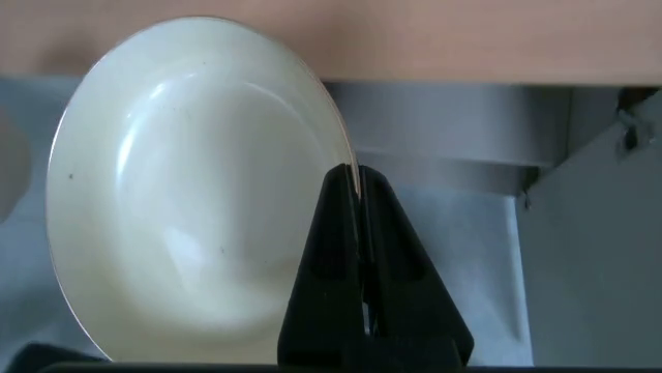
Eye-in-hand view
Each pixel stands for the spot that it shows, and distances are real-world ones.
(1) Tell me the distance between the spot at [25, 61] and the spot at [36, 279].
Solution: 41.1 centimetres.
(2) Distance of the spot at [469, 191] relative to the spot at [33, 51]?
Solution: 86.5 centimetres.
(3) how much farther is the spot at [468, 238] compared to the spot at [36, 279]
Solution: 17.5 centimetres.
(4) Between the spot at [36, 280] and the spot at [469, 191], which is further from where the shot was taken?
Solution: The spot at [469, 191].
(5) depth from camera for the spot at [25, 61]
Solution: 47.8 centimetres.
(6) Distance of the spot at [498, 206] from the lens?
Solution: 79.5 centimetres.
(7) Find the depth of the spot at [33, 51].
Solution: 47.5 centimetres.
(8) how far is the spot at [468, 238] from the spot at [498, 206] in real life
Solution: 10.4 centimetres.
